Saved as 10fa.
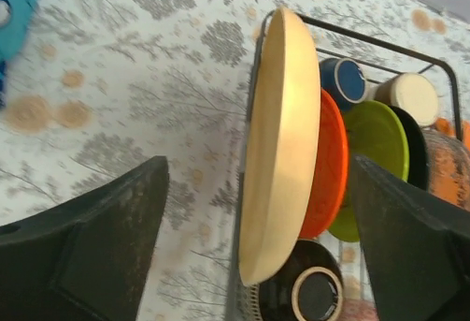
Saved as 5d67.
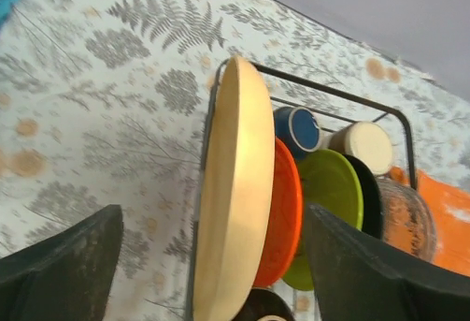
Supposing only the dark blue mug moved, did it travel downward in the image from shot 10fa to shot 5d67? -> Yes
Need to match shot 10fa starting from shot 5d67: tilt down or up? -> Down
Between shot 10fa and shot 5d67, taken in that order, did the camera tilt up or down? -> Up
